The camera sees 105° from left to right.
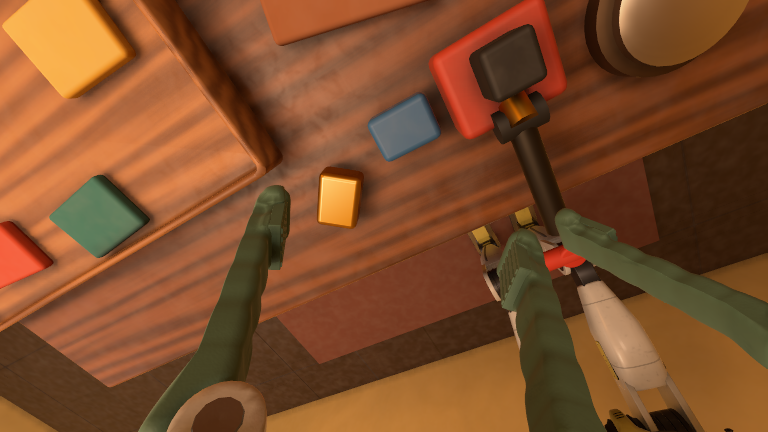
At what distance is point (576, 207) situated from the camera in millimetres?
1309

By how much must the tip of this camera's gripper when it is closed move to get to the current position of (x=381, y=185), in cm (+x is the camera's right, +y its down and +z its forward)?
(-1.2, -6.2, 34.6)

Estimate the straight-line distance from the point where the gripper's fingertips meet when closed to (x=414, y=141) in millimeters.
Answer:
289

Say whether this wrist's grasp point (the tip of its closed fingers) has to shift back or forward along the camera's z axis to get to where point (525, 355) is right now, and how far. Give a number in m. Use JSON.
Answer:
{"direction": "back", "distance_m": 0.065}

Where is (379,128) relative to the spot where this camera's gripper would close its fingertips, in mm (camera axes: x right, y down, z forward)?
(-15, -136, 256)

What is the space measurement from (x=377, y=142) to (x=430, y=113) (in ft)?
0.283

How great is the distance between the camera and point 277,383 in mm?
1955

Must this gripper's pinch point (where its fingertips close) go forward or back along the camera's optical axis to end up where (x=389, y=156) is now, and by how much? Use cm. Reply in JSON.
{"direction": "forward", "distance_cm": 27.3}

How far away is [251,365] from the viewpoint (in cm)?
189.1

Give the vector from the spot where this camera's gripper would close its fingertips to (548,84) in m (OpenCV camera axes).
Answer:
(0.196, -0.172, 0.194)

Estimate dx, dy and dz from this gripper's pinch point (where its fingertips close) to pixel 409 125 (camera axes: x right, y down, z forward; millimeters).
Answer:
(29, -139, 252)

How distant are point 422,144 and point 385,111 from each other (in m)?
0.072

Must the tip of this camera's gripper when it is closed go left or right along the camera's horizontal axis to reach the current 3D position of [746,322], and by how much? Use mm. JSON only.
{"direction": "right", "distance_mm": 133}

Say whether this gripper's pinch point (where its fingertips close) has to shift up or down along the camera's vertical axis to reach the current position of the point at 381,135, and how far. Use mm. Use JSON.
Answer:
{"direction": "up", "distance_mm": 127}

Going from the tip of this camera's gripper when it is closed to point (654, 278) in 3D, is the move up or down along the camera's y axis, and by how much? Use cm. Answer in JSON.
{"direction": "down", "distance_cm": 2.3}

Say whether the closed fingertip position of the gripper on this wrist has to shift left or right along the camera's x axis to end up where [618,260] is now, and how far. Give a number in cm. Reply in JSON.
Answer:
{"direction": "right", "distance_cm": 12.7}

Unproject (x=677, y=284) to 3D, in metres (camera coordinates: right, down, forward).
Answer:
(0.139, 0.033, 0.141)

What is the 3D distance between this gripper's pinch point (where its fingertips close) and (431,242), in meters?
0.401

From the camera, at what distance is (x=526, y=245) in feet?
0.513

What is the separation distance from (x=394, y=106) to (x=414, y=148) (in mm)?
66
